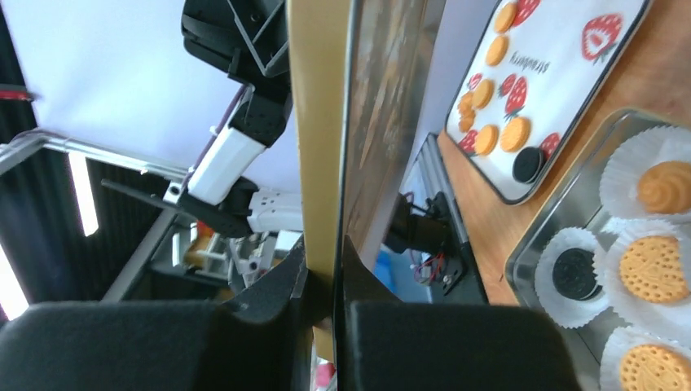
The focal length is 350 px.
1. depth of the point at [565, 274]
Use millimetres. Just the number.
327
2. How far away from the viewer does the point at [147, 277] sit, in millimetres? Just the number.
3947
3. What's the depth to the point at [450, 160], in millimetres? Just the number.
693
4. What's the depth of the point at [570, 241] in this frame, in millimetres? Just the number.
337
